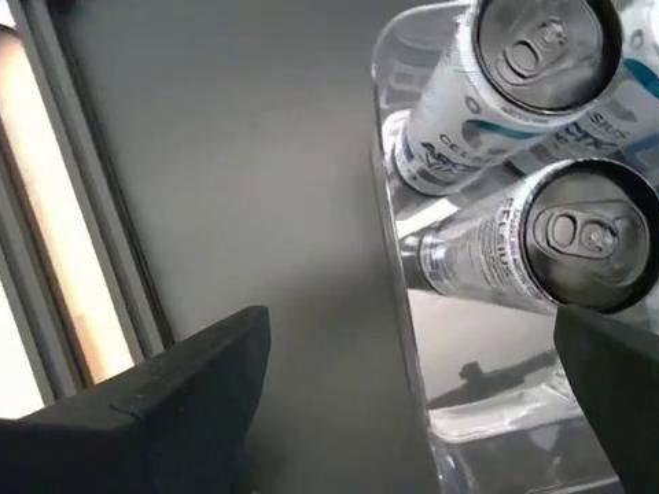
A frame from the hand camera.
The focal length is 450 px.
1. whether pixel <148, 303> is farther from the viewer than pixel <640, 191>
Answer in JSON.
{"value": true}
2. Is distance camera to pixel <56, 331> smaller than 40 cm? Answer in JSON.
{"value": true}
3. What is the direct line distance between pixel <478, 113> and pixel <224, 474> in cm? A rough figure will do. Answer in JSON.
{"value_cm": 14}
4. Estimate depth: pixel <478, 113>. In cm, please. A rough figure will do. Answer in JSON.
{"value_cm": 16}
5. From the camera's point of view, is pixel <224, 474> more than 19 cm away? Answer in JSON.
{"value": false}
